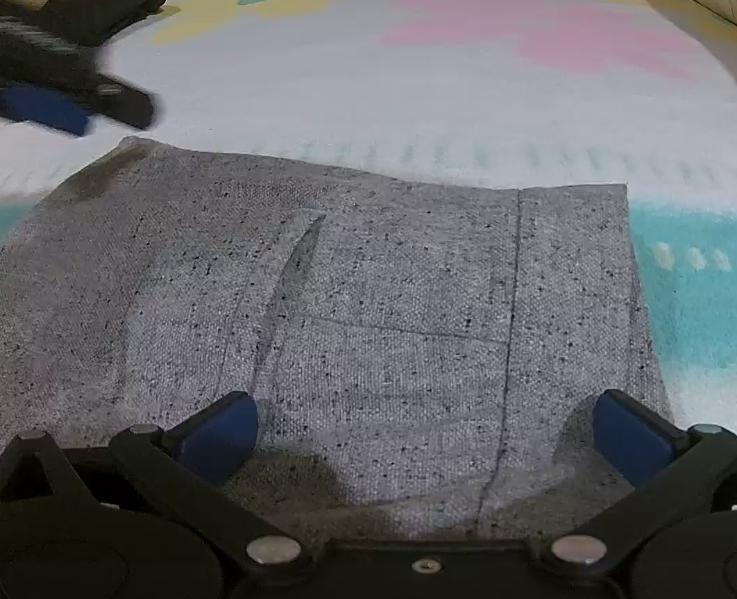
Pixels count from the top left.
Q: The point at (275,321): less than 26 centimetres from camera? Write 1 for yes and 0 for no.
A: 1
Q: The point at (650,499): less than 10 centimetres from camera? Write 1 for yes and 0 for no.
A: 1
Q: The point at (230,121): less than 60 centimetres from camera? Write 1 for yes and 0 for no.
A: 1
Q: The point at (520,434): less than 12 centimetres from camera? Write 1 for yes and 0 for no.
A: 0
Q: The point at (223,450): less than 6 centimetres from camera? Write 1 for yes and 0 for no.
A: 0
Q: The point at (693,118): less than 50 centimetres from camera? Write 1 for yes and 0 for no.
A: 1
